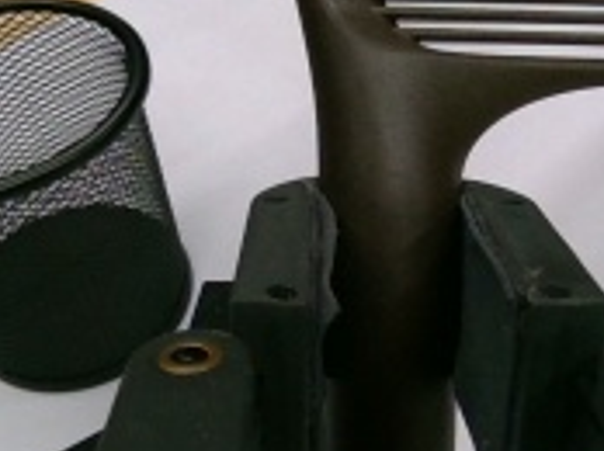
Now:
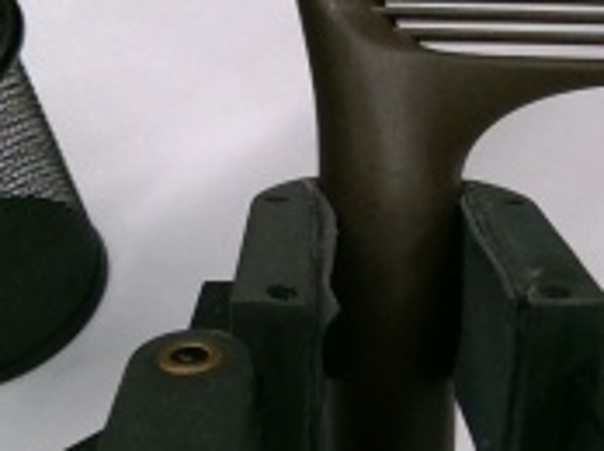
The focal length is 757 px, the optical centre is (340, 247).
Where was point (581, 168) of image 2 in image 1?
out of view
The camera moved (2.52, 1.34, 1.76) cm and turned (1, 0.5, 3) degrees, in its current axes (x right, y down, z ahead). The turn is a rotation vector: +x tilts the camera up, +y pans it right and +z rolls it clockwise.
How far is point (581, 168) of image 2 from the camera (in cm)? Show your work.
Match in image 1: out of view, so can't triangulate
Estimated depth ≈ 29.0 cm
